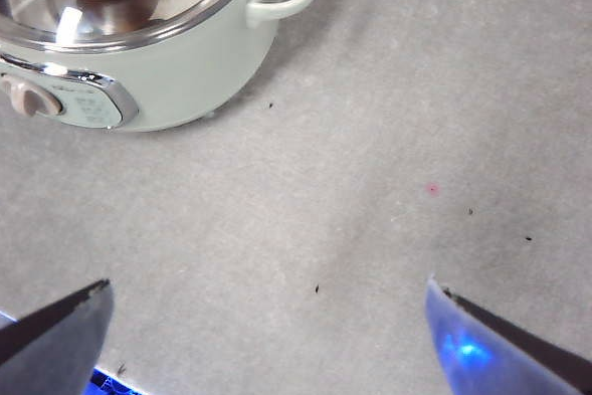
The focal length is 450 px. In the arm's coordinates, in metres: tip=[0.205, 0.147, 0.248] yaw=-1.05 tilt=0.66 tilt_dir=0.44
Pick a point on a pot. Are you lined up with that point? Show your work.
Pot: pixel (180, 75)
Where the gripper would land if it went straight down: (257, 320)
Gap right in the picture ≈ -0.059 m
Gap up in the picture ≈ 0.159 m
Picture right, in the arm's axes = (cos(yaw), sin(yaw)) = (cos(-1.05), sin(-1.05)) = (0.498, -0.867)
Picture up, in the arm's axes = (-sin(yaw), cos(yaw)) = (0.867, 0.498)
Move = gap right * picture right + gap up * picture up = -0.059 * (0.498, -0.867) + 0.159 * (0.867, 0.498) = (0.108, 0.130) m
Goal = tip + move = (0.205, 0.147) + (0.108, 0.130) = (0.313, 0.277) m
Distance to move = sqrt(0.108^2 + 0.130^2) = 0.169 m
Lined up (within 0.02 m)? 0.169 >= 0.02, so no
